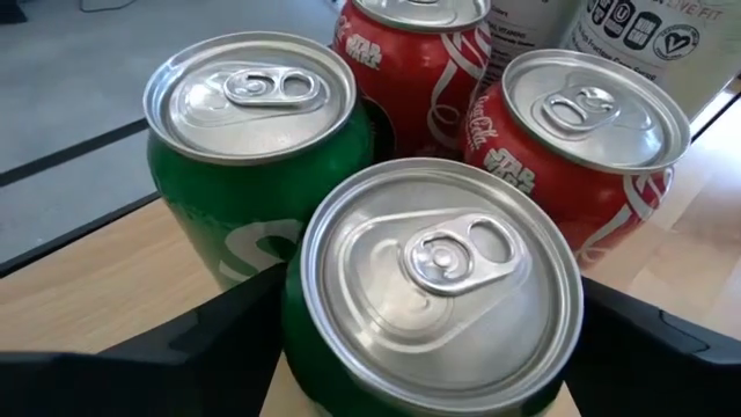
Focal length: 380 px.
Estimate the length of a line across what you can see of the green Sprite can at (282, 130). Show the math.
Real size ≈ 5.7 cm
Edges: (160, 191), (355, 95)
Size in pixels = √((355 − 160)² + (191 − 95)²) = 217 px
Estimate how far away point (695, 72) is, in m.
0.119
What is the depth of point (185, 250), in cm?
21.1
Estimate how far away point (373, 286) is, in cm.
7.2
